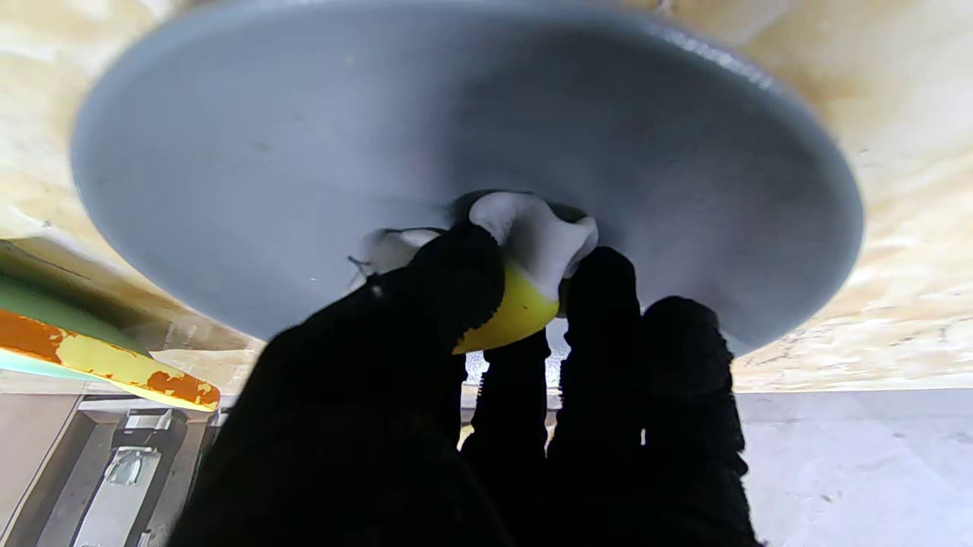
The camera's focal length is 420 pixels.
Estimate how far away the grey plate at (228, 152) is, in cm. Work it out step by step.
Physical span ≈ 13.4 cm
Opposite edges: (70, 158), (856, 184)
Span in pixels = √((856 - 70)² + (184 - 158)²) = 786 px
Distance = focal length · physical span / span in pixels = 420 · 13.4 / 786 = 7.2 cm
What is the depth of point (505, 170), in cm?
8.8
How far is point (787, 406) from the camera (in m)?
0.29
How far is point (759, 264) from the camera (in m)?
0.10
